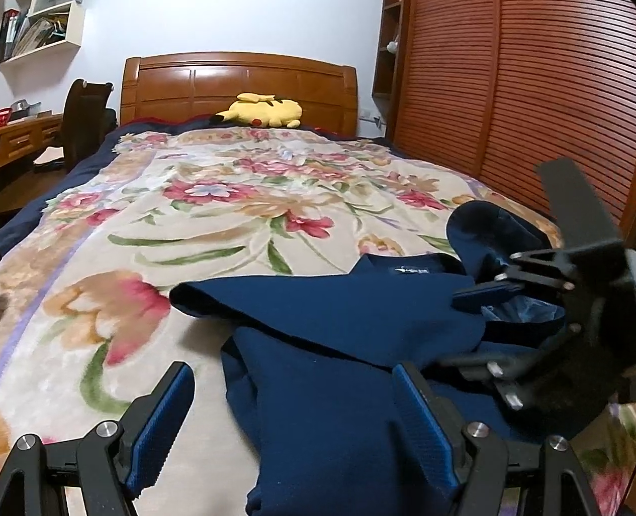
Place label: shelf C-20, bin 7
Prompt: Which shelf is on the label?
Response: The label says shelf C-20.

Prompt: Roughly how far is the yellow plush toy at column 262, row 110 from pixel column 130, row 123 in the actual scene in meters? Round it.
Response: Straight line: 0.72 meters.

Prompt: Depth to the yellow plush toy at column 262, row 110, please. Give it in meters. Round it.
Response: 1.52 meters or so.

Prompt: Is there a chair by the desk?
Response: Yes, a dark one.

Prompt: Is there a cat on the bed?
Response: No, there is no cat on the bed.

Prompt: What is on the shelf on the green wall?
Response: The wall is white, not green, and its shelf at the upper left holds what look like books or folders.

